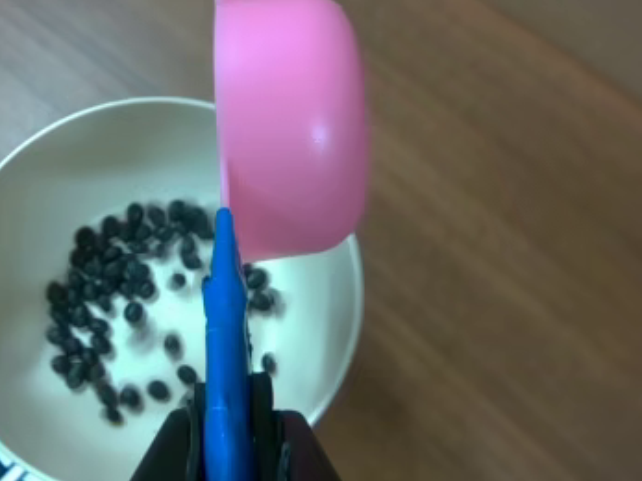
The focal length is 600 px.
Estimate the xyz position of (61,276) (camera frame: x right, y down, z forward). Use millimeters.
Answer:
(-130, 18, 287)

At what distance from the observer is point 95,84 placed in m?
0.38

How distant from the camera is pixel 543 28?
1.442 ft

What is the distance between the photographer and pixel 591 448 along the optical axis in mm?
344

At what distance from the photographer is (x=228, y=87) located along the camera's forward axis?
0.400 feet

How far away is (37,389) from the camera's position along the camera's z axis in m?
0.26

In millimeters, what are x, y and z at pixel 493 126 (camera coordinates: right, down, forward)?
(111, -75, 410)

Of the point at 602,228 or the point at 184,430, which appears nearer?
the point at 184,430

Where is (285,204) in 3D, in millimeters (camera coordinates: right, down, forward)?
(-8, -8, 128)

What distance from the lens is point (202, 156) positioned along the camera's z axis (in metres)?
0.28

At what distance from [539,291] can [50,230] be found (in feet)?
0.91

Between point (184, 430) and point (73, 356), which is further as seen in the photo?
point (73, 356)

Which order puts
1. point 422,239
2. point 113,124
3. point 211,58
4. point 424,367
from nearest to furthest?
1. point 113,124
2. point 424,367
3. point 422,239
4. point 211,58

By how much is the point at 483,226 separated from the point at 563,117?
0.10 meters

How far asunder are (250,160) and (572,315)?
29.9 cm

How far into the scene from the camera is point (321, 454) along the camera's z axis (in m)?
0.08

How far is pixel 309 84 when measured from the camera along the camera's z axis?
0.12m

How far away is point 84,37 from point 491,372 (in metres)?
0.33

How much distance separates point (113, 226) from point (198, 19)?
0.18 metres

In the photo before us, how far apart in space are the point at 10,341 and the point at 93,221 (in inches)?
2.88

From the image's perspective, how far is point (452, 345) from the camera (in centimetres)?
35.2

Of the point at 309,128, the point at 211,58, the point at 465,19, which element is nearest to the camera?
the point at 309,128

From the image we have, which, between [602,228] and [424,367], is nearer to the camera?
[424,367]
